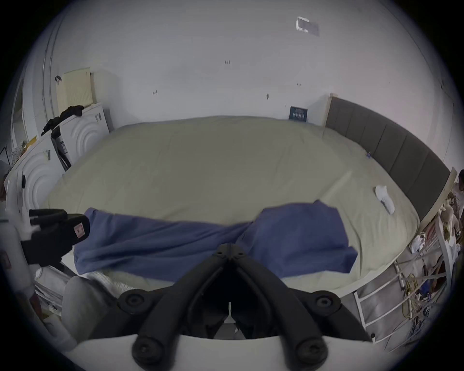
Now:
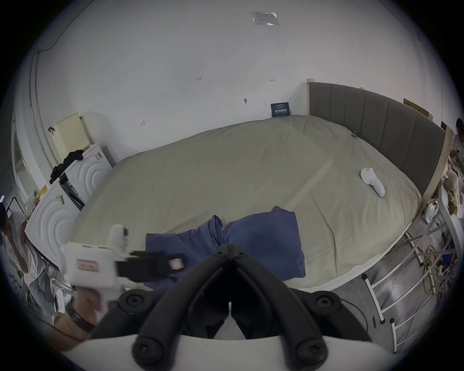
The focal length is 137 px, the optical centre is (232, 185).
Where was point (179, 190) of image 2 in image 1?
[192, 165]
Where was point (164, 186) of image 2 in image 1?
[173, 158]
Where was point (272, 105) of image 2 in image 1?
[291, 108]
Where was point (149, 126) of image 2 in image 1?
[161, 97]
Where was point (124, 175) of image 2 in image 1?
[122, 141]
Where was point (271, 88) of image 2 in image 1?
[295, 92]
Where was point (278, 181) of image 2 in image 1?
[306, 178]
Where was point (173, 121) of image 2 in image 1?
[188, 97]
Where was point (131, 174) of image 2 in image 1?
[131, 141]
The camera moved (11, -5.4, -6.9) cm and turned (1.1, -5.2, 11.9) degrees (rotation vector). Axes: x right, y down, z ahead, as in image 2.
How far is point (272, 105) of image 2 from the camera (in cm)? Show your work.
Same point in image 1: (291, 108)
Lens distortion: too large to triangulate
Depth: about 105.7 cm
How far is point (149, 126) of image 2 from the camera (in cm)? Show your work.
Same point in image 1: (161, 97)
Lens distortion: too large to triangulate
Depth: about 108.5 cm
